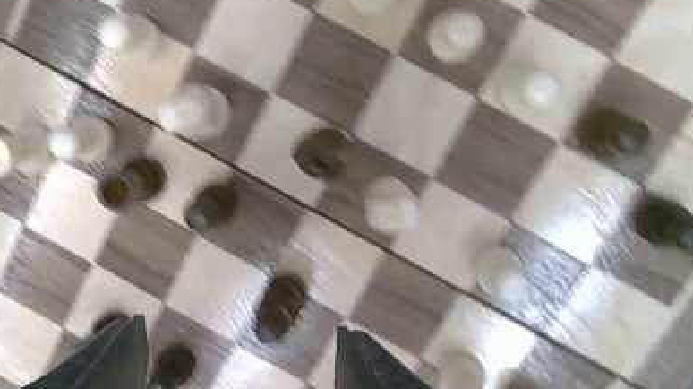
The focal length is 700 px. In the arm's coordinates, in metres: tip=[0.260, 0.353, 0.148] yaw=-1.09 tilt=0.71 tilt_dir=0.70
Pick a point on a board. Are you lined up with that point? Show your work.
Board: at (22, 260)
Spot straight below the gripper: (296, 258)
Offset right in the image: about -0.105 m
Offset up in the image: about -0.005 m
Image right, in the arm's axes = (cos(yaw), sin(yaw)) = (cos(-1.09), sin(-1.09)) = (0.462, -0.887)
Image up, in the arm's axes = (-sin(yaw), cos(yaw)) = (0.887, 0.462)
Move = offset right * image right + offset up * image up = -0.105 * (0.462, -0.887) + (-0.005) * (0.887, 0.462) = (-0.053, 0.091) m
New position = tip + move = (0.260, 0.353) + (-0.053, 0.091) = (0.207, 0.444) m
Distance to move = sqrt((-0.053)^2 + 0.091^2) = 0.105 m
Lined up (within 0.02 m)? 0.105 >= 0.02, so no
